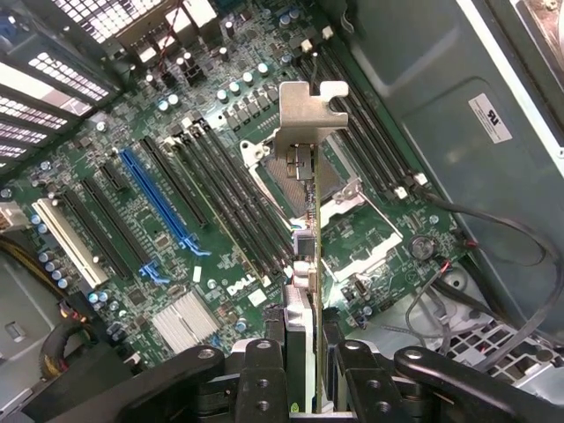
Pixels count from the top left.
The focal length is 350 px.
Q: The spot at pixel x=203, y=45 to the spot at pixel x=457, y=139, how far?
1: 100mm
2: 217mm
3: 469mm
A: 2
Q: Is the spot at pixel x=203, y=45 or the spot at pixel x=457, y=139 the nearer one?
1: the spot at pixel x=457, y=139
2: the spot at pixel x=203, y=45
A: 1
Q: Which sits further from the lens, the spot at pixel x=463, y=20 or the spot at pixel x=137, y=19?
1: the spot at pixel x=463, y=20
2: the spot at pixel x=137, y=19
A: 2
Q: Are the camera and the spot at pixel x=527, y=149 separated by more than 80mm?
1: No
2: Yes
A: 2
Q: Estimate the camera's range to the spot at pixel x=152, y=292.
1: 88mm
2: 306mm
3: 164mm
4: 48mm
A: 2
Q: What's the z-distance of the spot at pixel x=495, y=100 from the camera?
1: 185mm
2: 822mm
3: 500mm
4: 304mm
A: 1
